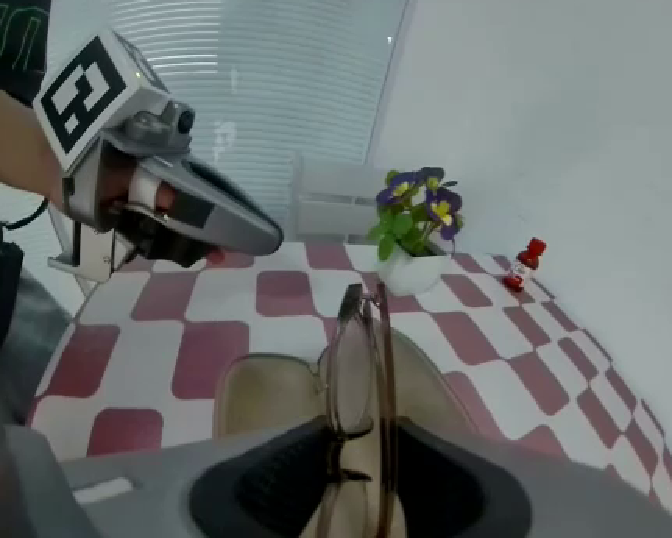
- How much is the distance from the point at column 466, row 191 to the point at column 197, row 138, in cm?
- Roughly 82.4 centimeters.
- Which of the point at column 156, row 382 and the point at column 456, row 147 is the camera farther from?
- It would be the point at column 456, row 147.
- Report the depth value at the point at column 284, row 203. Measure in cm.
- Approximately 76.4 centimeters.
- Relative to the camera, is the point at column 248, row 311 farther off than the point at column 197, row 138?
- No.
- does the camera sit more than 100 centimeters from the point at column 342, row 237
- No.
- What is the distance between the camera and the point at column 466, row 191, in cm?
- Close to 68.5 centimeters.
